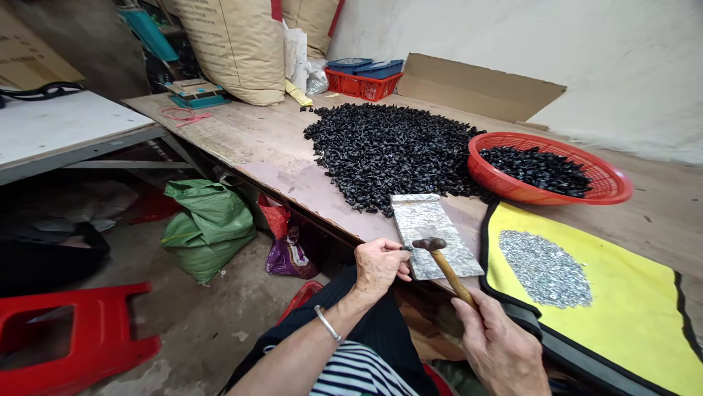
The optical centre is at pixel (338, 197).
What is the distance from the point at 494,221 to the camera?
0.36 metres

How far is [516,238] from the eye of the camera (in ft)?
1.11

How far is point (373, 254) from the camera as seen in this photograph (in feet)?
0.84

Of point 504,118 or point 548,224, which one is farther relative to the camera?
point 504,118

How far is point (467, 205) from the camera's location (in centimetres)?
40.5

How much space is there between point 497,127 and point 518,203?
0.54 meters

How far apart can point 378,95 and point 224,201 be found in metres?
0.90

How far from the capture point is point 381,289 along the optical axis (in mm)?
231

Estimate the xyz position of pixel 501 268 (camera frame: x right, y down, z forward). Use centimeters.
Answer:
(26.5, 15.3, 28.2)

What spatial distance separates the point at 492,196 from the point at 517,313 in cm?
30.7

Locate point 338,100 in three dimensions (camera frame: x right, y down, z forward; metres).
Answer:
(-0.001, -0.582, 0.788)

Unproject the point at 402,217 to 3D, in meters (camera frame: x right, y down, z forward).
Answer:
(0.131, 0.055, 0.354)

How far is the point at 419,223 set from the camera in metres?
0.34

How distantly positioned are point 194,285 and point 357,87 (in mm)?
1532

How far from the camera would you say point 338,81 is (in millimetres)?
817

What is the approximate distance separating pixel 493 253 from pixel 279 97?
38.48 inches

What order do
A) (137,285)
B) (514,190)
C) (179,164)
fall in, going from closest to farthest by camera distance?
(514,190) < (179,164) < (137,285)

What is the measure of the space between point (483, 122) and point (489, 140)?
40.3 centimetres

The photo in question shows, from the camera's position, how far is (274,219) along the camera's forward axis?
547mm

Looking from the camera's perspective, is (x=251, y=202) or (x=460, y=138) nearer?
(x=460, y=138)

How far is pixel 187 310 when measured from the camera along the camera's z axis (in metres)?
0.83

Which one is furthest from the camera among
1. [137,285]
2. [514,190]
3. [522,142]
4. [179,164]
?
[137,285]
